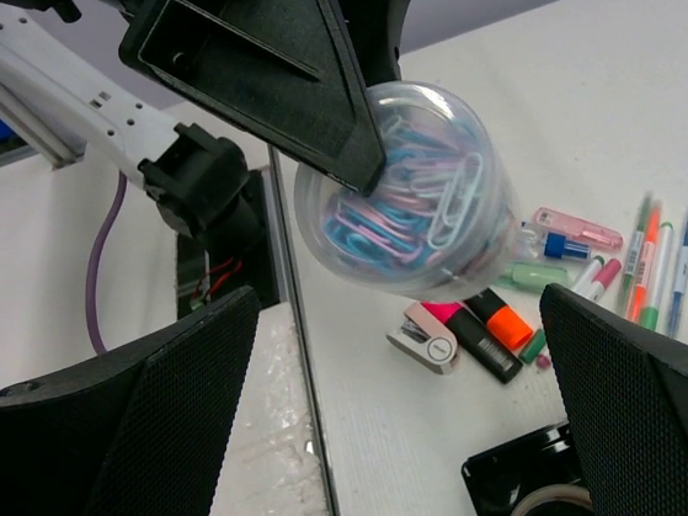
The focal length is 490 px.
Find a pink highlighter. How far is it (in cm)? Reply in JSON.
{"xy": [579, 229], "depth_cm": 46.1}
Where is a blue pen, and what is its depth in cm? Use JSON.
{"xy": [684, 256], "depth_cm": 43.3}
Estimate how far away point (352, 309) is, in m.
0.47
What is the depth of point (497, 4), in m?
0.72
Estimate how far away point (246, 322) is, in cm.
14.2
